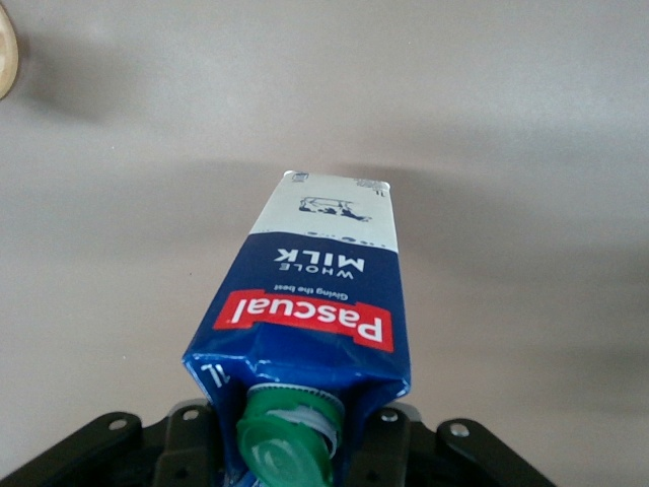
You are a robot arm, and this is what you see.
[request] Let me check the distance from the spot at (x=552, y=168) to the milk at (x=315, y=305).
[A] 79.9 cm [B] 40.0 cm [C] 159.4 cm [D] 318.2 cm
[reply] B
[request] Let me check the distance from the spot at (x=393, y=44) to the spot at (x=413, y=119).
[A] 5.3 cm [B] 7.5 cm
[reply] B
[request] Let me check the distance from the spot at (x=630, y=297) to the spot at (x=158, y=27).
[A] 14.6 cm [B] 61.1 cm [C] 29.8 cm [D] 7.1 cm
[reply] B
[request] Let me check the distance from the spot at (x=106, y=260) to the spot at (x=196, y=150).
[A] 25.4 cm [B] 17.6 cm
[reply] B
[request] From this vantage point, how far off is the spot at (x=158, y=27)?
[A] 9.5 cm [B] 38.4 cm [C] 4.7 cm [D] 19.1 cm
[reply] B
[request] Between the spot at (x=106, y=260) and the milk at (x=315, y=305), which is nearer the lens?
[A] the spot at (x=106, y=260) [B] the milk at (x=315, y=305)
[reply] B
